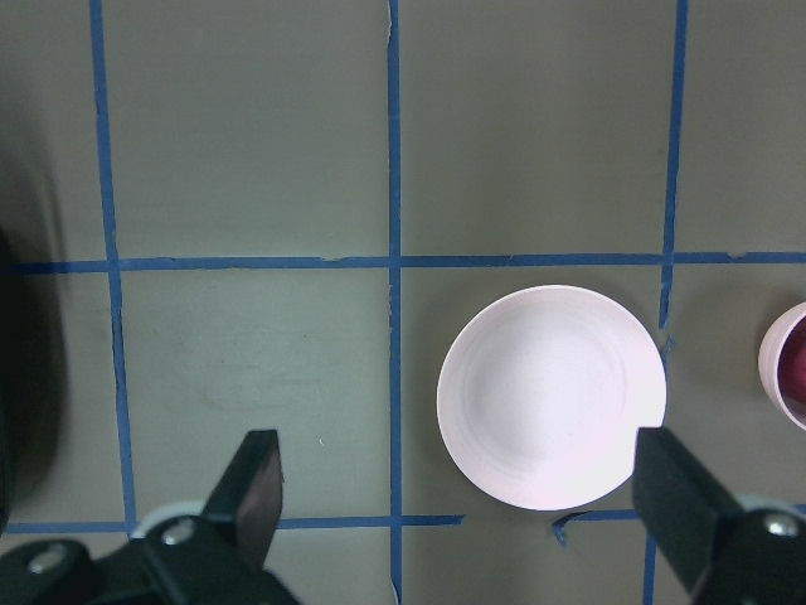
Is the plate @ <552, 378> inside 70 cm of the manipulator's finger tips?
Yes
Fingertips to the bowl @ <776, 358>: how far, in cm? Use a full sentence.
From the fingertips, the distance to the bowl @ <776, 358> comes to 44.4 cm.
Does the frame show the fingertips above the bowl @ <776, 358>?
No.
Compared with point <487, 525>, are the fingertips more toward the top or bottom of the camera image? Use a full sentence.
The fingertips are closer to the top edge than point <487, 525>.
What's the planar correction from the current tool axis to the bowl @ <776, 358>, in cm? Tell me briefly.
Go 28.6 cm right and 7.8 cm down.
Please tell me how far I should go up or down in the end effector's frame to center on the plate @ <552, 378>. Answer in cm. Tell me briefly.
The gripper should go 10.5 cm down.
